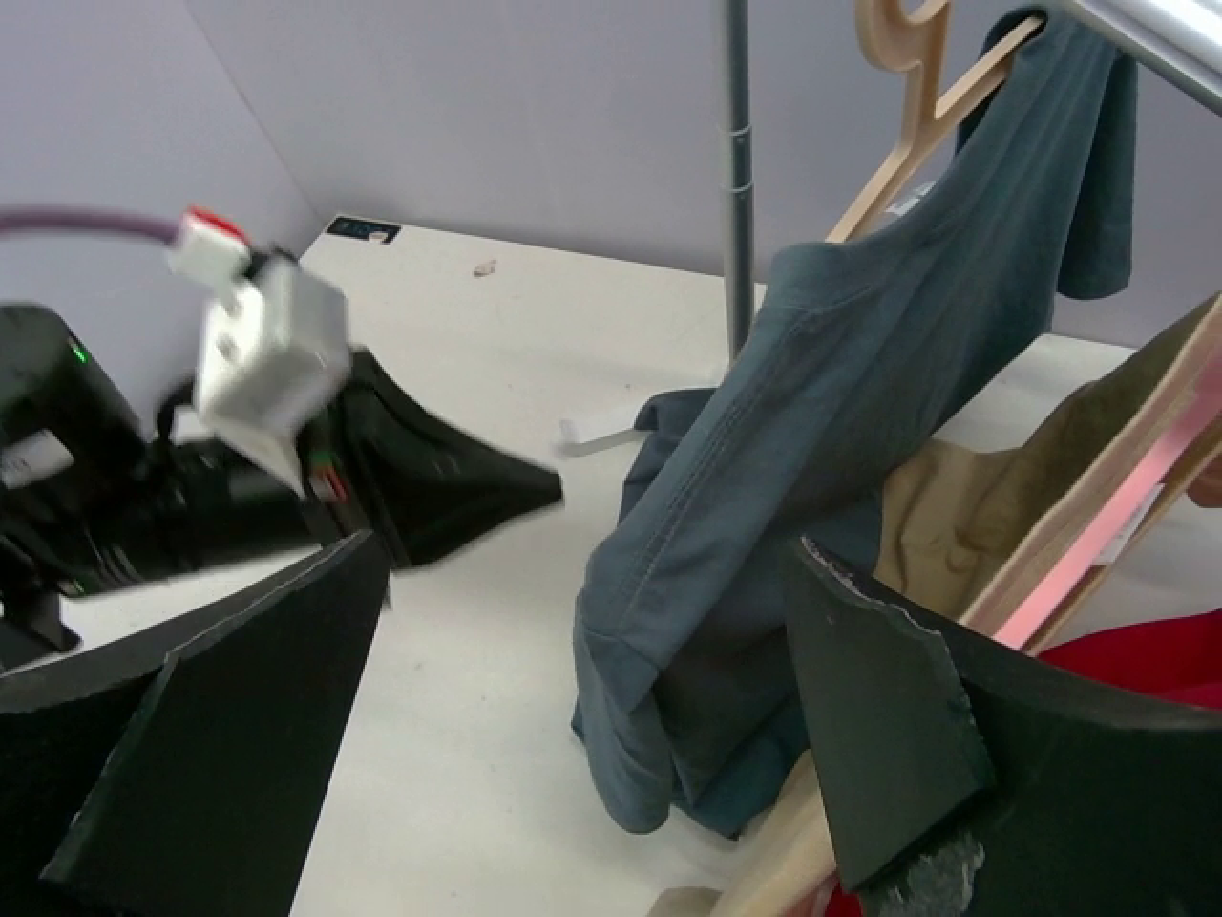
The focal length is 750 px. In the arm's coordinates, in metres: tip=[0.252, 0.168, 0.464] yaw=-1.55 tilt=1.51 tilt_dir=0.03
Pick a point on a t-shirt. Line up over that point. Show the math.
T-shirt: at (881, 333)
Spot straight below the gripper: (731, 872)
Error right in the image ≈ 0.100 m
Error up in the image ≈ 0.165 m
Image right, in the arm's axes = (cos(yaw), sin(yaw)) = (cos(-1.55), sin(-1.55)) = (0.021, -1.000)
Image up, in the arm's axes = (-sin(yaw), cos(yaw)) = (1.000, 0.021)
Move = error right * image right + error up * image up = 0.100 * (0.021, -1.000) + 0.165 * (1.000, 0.021) = (0.167, -0.097) m
New position = tip + move = (0.252, 0.168) + (0.167, -0.097) = (0.419, 0.071) m
Distance to move = sqrt(0.167^2 + (-0.097)^2) = 0.193 m
Lined up to begin with (within 0.02 m)? 0.193 >= 0.02, so no
